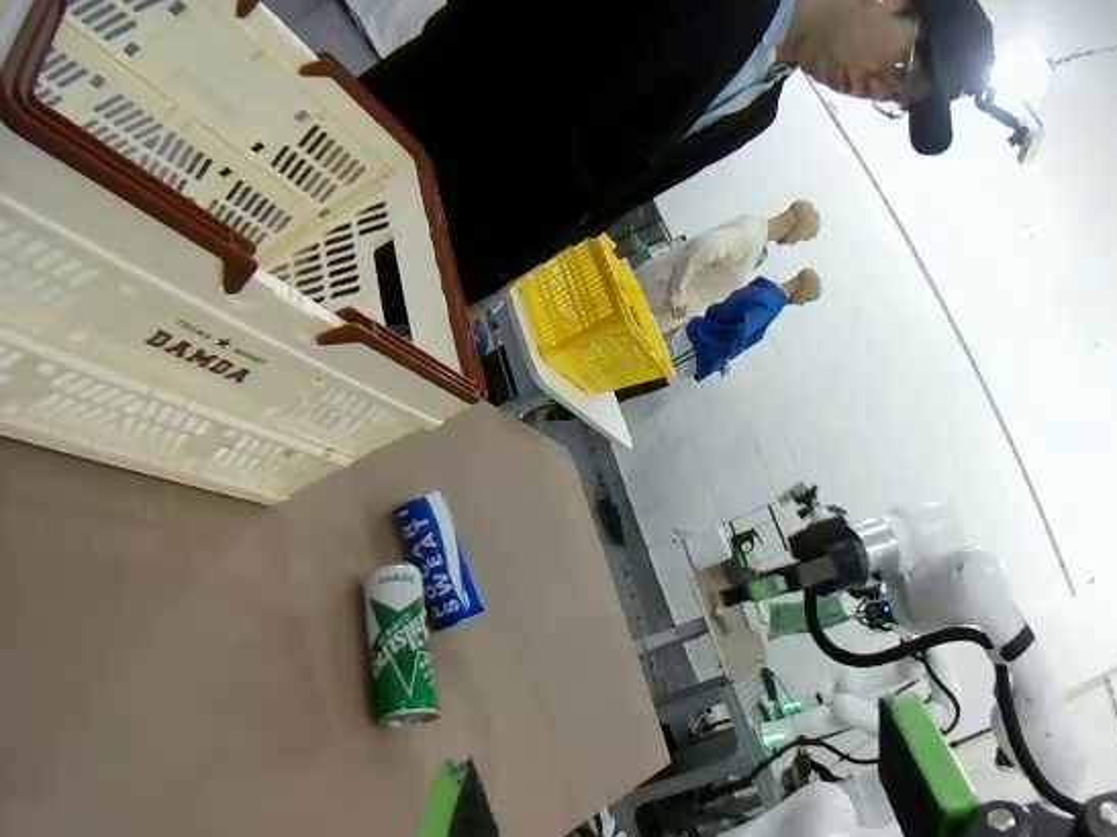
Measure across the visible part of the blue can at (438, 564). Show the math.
Physical size ≈ 12.6 cm
Opposite edges: (416, 499), (459, 621)
Size in the image = √((459 - 416)² + (621 - 499)²) = 129 px
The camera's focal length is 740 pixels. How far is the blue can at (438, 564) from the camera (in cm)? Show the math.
Distance = focal length × physical size / size in the image = 740 × 12.6 / 129 = 72.3 cm
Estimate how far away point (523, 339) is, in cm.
127.0
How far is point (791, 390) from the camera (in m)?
3.945
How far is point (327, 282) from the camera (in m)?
0.563
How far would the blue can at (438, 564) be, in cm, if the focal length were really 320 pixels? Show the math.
Distance = focal length × physical size / size in the image = 320 × 12.6 / 129 = 31.3 cm
